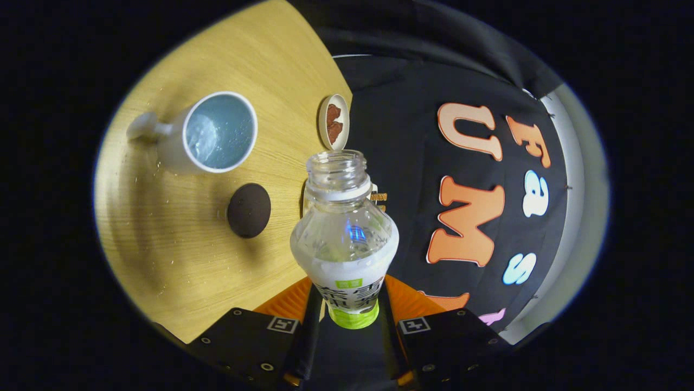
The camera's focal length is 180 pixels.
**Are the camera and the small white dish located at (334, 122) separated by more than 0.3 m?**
yep

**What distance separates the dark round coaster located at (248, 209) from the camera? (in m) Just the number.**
0.267

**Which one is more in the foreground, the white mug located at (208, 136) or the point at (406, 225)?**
white mug located at (208, 136)

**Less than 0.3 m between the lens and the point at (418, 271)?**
nope

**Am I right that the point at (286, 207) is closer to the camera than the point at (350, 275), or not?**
nope

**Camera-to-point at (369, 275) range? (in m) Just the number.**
0.083

